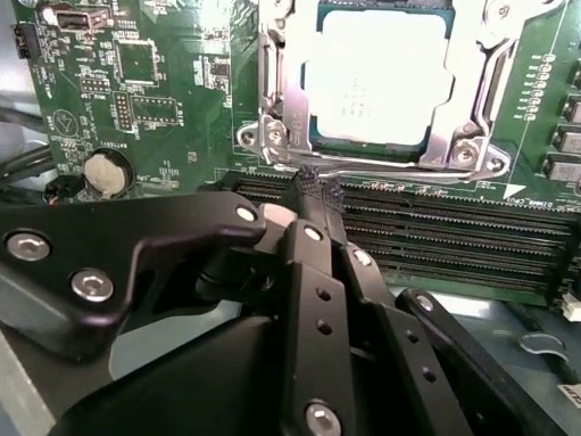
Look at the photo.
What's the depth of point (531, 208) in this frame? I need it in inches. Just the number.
6.8
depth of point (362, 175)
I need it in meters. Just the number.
0.180
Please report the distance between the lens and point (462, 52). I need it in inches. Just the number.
5.8
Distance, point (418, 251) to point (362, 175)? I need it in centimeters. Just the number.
4.1
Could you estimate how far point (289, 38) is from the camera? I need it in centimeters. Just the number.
15.4
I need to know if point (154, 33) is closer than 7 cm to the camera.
Nope
